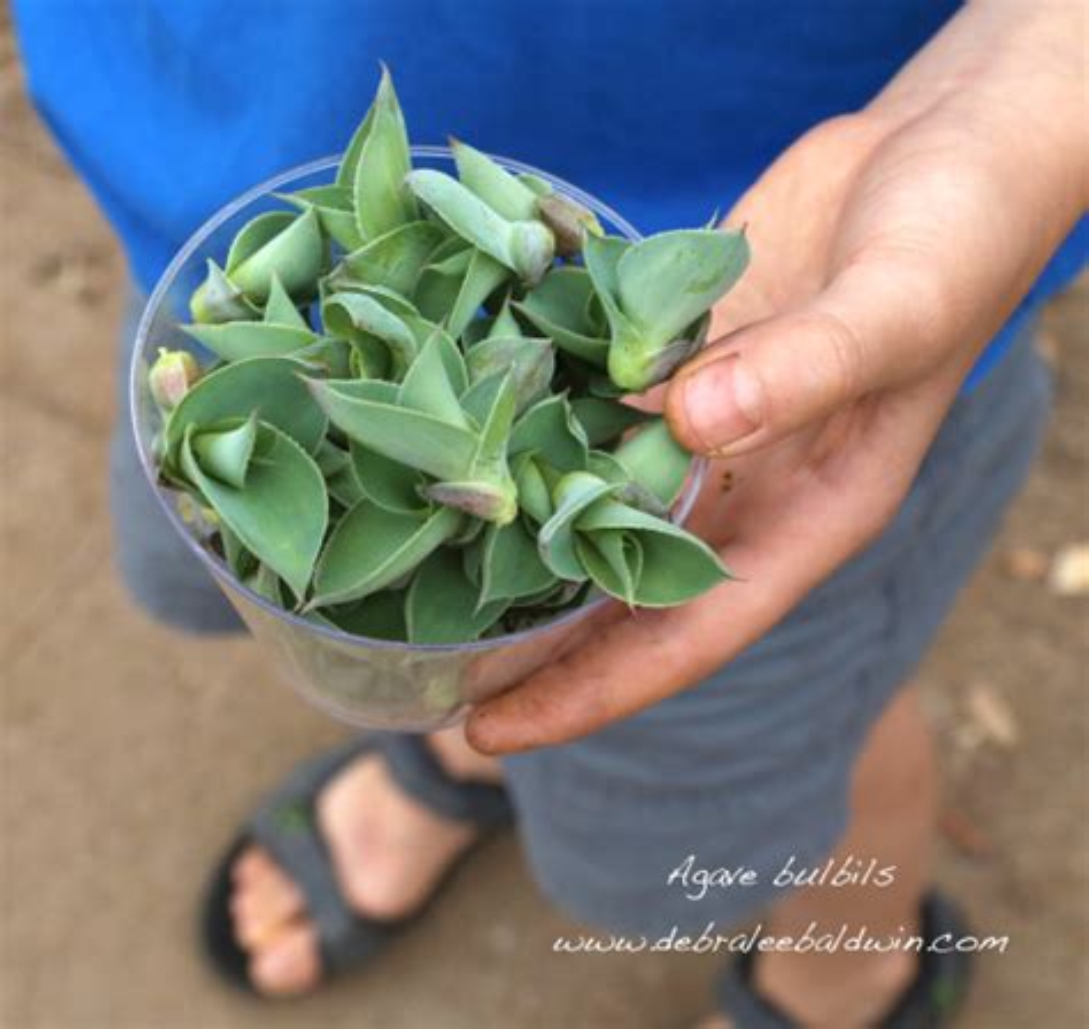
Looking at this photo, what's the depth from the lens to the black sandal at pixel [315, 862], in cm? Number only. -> 75.6
